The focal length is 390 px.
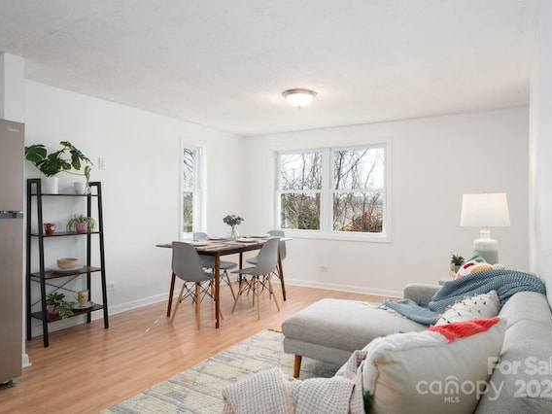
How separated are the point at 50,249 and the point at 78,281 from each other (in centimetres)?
47

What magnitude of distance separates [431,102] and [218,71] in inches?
96.6

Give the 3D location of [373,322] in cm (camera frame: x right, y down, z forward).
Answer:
(63, 74, 252)

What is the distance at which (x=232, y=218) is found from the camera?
4.96 metres

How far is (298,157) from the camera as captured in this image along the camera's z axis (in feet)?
21.0

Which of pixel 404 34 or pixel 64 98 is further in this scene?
pixel 64 98

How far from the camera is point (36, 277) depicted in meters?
3.62

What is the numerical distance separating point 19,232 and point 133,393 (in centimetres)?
141

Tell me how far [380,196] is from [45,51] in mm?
4342

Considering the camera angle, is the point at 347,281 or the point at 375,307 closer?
the point at 375,307

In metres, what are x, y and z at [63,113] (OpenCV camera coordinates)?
(-2.18, -0.96, 4.04)

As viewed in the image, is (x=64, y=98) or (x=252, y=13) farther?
(x=64, y=98)

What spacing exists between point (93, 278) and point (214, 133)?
2.81 meters

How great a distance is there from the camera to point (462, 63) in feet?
10.6

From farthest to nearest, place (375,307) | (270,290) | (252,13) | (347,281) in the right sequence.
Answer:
(347,281) > (270,290) > (375,307) > (252,13)

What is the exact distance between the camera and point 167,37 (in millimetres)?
2750

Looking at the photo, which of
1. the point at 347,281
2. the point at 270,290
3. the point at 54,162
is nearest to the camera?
the point at 54,162

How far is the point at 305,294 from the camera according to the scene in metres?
5.51

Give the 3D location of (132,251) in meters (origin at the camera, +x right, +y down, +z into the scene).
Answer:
(-1.73, 0.54, 4.76)

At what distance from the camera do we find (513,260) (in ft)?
15.3

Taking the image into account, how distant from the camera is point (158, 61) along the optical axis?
3.23 meters

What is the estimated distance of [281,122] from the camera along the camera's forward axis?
18.5ft

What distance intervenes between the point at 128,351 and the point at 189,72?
2.48 meters
